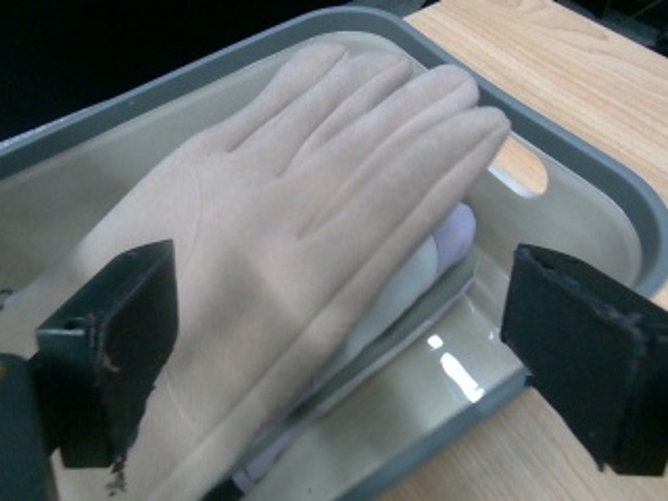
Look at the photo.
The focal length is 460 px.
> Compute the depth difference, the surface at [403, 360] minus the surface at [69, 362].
15.9 centimetres
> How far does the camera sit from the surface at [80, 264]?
13.9 centimetres
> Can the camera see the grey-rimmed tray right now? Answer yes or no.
yes
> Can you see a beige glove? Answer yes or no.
yes
